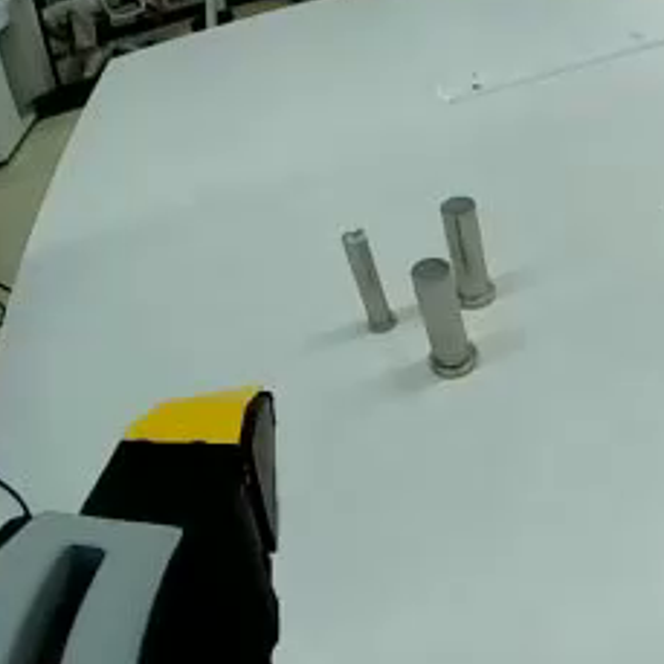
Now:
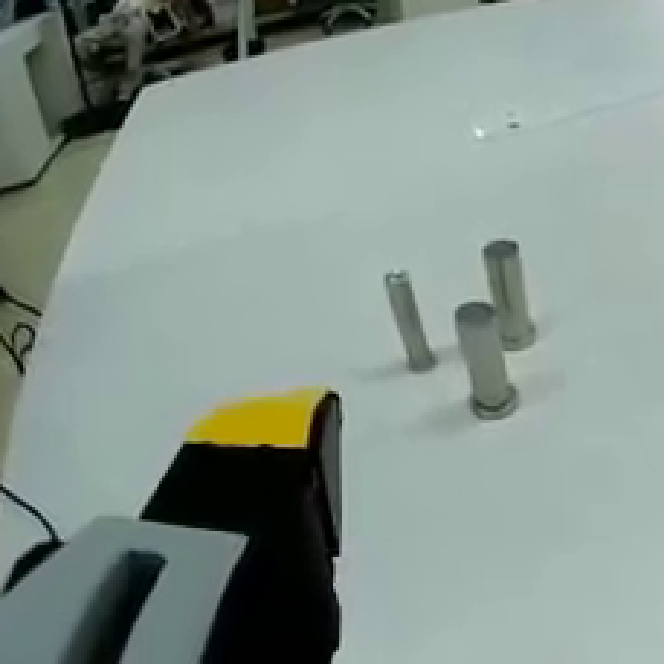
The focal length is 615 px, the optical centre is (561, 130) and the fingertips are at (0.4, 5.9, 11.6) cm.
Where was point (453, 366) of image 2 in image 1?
[412, 325]
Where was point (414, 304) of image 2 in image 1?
[372, 263]
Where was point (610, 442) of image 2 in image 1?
[569, 399]
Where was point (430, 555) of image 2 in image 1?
[390, 515]
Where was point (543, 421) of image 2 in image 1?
[503, 380]
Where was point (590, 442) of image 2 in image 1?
[548, 399]
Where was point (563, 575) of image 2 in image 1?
[523, 533]
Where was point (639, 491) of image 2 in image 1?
[599, 448]
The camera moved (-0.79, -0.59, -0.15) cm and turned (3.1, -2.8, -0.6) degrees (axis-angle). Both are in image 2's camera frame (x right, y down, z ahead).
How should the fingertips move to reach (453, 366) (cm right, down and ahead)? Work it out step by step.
Same point in image 1: (412, 325)
Lens distortion: too large to triangulate
Estimated depth ≈ 32.9 cm
Right of the camera ≈ -6.1 cm
Down from the camera ≈ 13.5 cm
Offset = (right, down, depth) − fingertips = (-6.1, 13.5, 32.9) − (0.4, 5.9, 11.6) = (-6.5, 7.6, 21.3) cm
Between the fingers? no
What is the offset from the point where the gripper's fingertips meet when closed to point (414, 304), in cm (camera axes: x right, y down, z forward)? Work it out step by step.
Same point in image 1: (372, 263)
Lens distortion: too large to triangulate
Estimated depth ≈ 31.6 cm
Right of the camera ≈ -7.9 cm
Down from the camera ≈ 9.4 cm
Offset = (right, down, depth) − fingertips = (-7.9, 9.4, 31.6) − (0.4, 5.9, 11.6) = (-8.3, 3.5, 20.0) cm
Between the fingers? no
